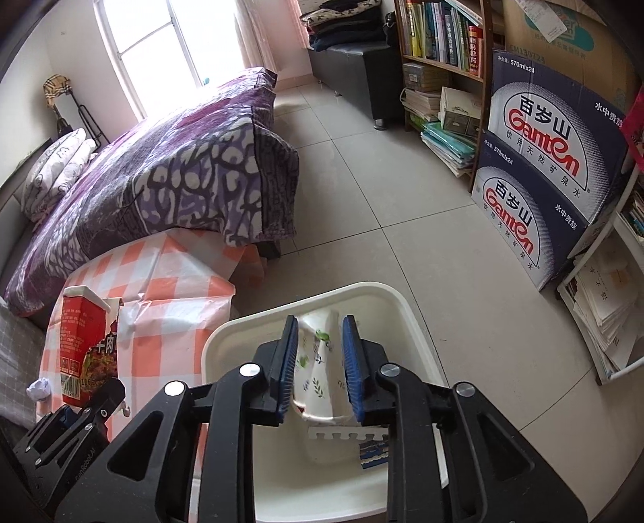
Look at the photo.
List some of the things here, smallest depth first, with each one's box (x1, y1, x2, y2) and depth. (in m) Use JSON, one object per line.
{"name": "purple patterned bedspread", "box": [5, 68, 299, 316], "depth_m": 0.389}
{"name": "black leather bench", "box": [309, 42, 404, 130], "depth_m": 0.755}

